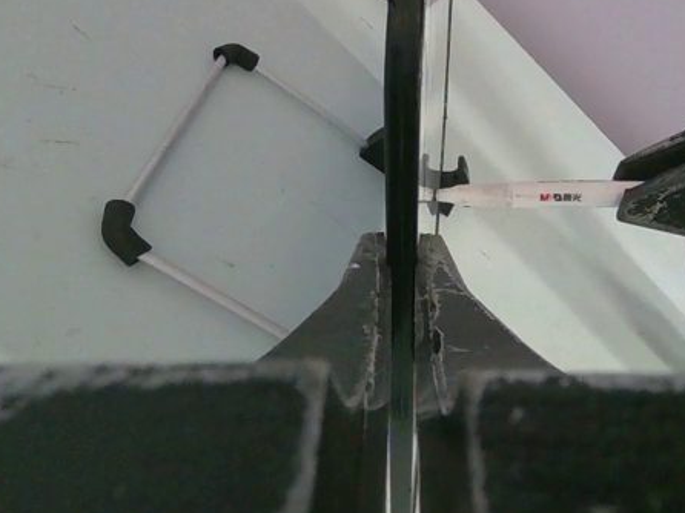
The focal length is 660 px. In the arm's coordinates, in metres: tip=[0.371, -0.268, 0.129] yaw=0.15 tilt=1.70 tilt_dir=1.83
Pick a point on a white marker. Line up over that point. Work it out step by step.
White marker: at (562, 194)
Going straight down, the gripper lands at: (160, 460)
Error right in the picture ≈ 0.083 m
Error up in the picture ≈ 0.085 m
Picture right, in the arm's axes = (cos(yaw), sin(yaw)) = (cos(0.15), sin(0.15)) = (0.989, 0.149)
Picture up, in the arm's axes = (-sin(yaw), cos(yaw)) = (-0.149, 0.989)
Move = error right * picture right + error up * picture up = 0.083 * (0.989, 0.149) + 0.085 * (-0.149, 0.989) = (0.069, 0.096) m
New position = tip + move = (0.371, -0.268) + (0.069, 0.096) = (0.440, -0.172) m
Length of the move = sqrt(0.069^2 + 0.096^2) = 0.118 m
Lined up already (within 0.02 m)? 0.118 >= 0.02, so no
